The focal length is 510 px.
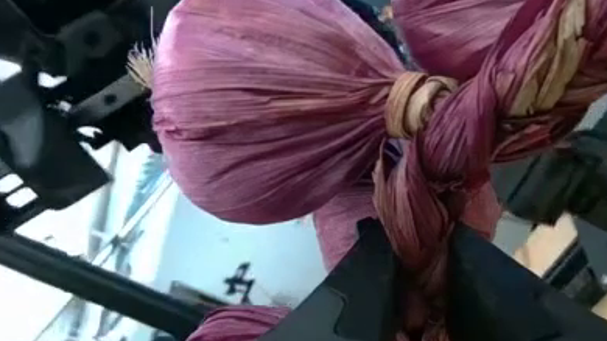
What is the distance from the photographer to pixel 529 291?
68 mm

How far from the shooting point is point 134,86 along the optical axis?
0.25 meters

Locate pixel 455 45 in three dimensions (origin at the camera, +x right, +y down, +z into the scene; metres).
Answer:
(0.029, -0.024, 0.092)

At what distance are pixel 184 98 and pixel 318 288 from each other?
4.4 centimetres

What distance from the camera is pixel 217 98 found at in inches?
3.65

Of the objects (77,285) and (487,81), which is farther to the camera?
(77,285)

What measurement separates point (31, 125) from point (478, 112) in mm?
200

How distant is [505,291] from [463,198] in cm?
2.2

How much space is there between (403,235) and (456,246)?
1.0cm

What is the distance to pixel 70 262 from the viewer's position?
25.30 inches

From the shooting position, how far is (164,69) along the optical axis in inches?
3.89

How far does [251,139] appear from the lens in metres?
0.09

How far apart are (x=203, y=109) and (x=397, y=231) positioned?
41 millimetres

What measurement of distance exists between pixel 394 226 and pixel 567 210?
44.2 cm

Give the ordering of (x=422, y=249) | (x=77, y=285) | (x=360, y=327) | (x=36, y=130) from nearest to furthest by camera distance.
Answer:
(x=360, y=327) → (x=422, y=249) → (x=36, y=130) → (x=77, y=285)

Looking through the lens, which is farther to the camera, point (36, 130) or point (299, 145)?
point (36, 130)

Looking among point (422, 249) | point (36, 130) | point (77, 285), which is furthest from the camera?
point (77, 285)

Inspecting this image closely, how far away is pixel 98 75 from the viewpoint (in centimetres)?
25.0

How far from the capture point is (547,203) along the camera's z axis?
1.457ft

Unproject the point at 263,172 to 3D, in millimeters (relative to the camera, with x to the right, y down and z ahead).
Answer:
(-7, 0, 95)

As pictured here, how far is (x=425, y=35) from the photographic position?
9.5 cm

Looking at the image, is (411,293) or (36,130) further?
(36,130)

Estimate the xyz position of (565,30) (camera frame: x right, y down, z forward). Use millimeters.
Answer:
(40, -22, 72)
